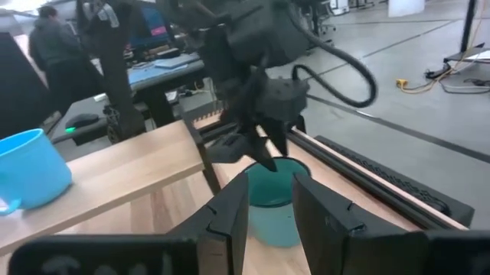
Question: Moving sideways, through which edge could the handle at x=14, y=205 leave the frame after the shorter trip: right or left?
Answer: left

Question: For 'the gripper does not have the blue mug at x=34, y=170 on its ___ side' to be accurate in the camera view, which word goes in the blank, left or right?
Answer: right

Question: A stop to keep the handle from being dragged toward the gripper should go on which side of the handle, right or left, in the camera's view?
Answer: right

